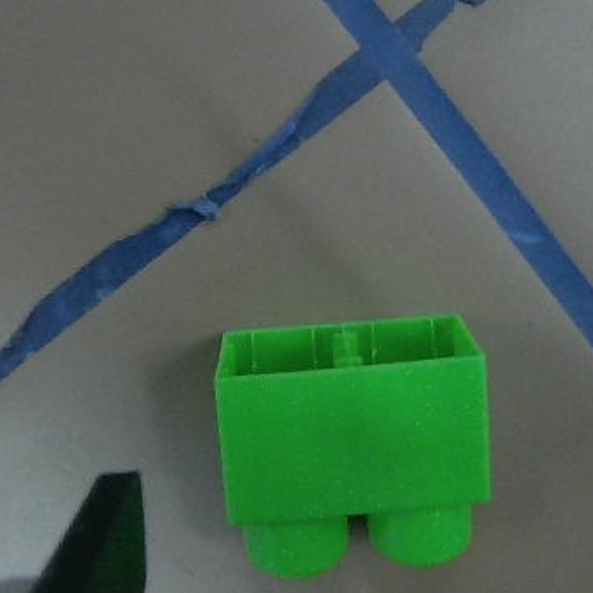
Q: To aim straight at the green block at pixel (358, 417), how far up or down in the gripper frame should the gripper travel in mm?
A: 3 mm up
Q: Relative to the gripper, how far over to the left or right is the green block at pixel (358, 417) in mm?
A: 5 mm to the left
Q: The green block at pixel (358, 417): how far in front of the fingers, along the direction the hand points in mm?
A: 29 mm
